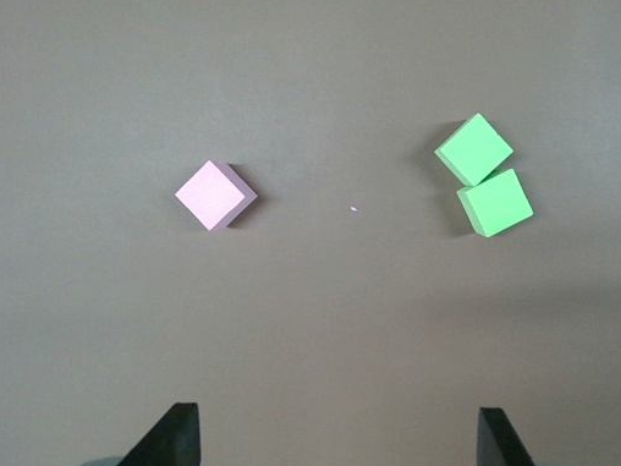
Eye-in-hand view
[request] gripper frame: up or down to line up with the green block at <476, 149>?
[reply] Up.
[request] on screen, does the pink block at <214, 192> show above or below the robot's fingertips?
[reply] Above.
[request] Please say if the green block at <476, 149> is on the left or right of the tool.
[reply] Right.
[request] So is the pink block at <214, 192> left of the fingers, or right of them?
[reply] Left.
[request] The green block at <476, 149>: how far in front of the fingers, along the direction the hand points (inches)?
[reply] 15.6 inches.
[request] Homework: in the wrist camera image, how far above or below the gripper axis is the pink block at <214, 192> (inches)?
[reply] 3.8 inches up.
